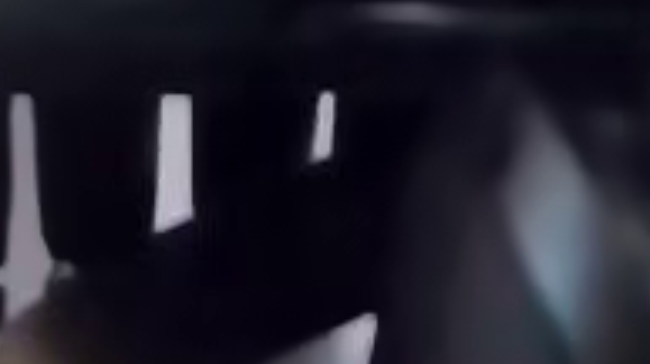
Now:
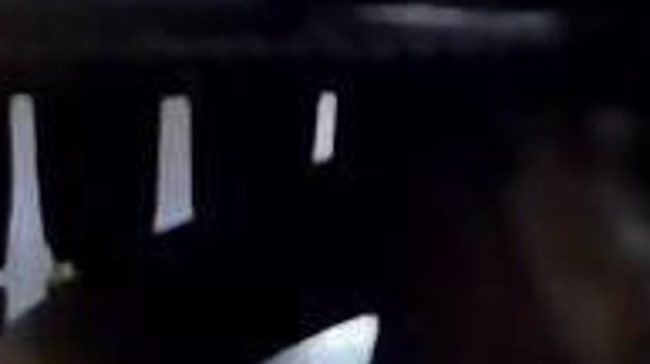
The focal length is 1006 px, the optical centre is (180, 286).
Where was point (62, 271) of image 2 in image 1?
on the gripper
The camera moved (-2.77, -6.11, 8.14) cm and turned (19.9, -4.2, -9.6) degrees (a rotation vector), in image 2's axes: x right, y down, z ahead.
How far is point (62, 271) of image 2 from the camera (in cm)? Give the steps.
Same point in image 1: it moves with the camera, so can't triangulate
Depth by eye ≈ 10.4 cm
